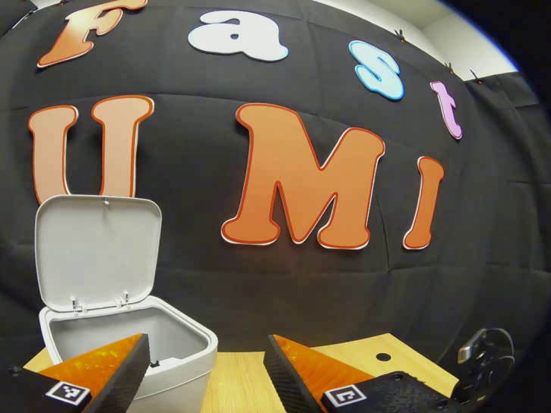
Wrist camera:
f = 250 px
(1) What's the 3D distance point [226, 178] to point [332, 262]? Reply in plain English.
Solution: About 33.4 centimeters.
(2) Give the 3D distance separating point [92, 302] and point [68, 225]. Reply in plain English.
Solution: They're about 15.4 centimeters apart.
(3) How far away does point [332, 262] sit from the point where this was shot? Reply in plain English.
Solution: 56.6 centimeters, roughly.
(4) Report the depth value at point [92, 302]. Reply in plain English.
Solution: It's about 27.2 centimeters away.
